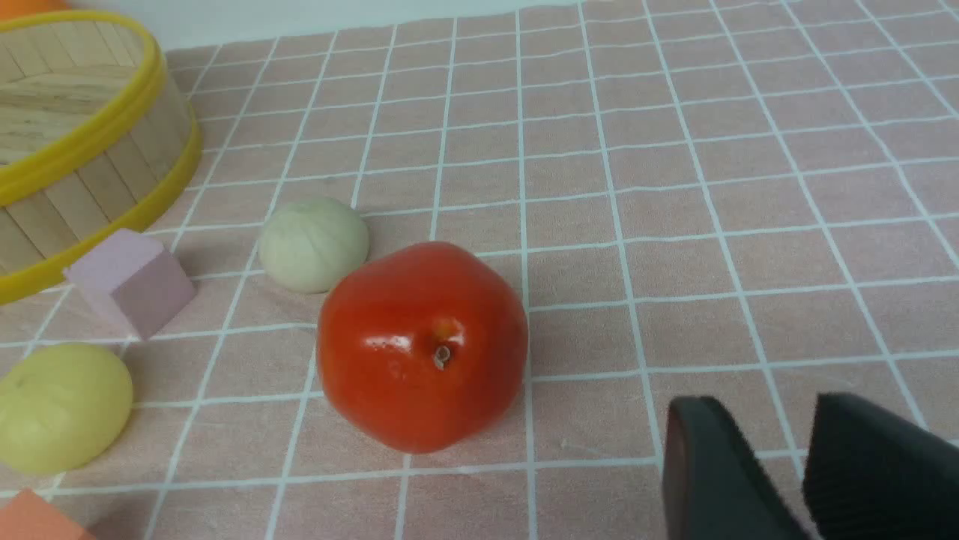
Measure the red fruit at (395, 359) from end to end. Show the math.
True span ~ 7.7 cm
Edge pixels: (323, 388), (522, 309)
Span in pixels = sqrt((522 - 323)**2 + (388 - 309)**2) = 214 px
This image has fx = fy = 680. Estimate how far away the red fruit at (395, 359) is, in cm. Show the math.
Distance = focal length * true span / span in pixels = 680 * 7.7 / 214 = 24.5 cm
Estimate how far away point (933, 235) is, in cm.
31.4
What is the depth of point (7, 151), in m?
0.429
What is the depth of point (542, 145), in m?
0.407
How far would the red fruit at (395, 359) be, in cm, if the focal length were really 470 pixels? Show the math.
Distance = focal length * true span / span in pixels = 470 * 7.7 / 214 = 16.9 cm
